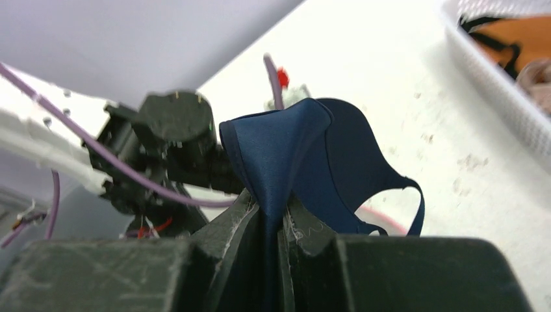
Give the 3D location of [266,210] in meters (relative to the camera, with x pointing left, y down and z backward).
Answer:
(0.002, 0.020, -0.103)

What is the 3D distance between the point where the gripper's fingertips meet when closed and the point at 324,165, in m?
0.03

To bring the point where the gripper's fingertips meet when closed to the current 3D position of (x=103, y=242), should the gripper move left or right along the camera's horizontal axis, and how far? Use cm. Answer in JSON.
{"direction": "left", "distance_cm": 1.7}

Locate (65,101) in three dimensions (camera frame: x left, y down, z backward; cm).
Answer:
(21.7, -5.6, -29.1)

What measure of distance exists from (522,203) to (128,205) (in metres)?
0.55

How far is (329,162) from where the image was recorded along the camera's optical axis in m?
0.16

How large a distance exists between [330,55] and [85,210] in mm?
648

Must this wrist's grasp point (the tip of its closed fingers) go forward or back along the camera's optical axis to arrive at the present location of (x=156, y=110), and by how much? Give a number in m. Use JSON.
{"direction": "forward", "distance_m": 0.098}

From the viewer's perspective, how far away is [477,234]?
0.36 metres

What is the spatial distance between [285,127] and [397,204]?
1.140 ft

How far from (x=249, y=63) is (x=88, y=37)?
35.0 cm

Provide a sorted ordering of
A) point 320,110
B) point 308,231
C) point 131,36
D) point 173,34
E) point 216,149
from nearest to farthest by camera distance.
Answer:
point 308,231, point 320,110, point 216,149, point 131,36, point 173,34

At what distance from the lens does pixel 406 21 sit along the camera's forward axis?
613mm

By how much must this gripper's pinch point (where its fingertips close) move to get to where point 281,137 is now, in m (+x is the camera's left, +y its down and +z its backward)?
(-0.006, -0.026, 0.030)

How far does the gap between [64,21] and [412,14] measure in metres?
0.72

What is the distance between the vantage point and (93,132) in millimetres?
290

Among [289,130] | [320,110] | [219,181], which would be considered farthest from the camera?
[219,181]

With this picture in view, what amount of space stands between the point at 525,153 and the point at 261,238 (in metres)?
0.46

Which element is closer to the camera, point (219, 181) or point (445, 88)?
point (219, 181)

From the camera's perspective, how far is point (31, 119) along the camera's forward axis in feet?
0.90

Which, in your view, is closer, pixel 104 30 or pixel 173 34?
pixel 104 30

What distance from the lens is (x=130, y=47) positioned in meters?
0.62

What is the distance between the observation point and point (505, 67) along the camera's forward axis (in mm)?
409

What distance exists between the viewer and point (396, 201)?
41.4 cm

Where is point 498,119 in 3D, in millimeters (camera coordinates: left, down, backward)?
(-347, -56, -428)

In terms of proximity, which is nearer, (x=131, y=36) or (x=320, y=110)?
(x=320, y=110)

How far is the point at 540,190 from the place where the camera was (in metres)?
0.36
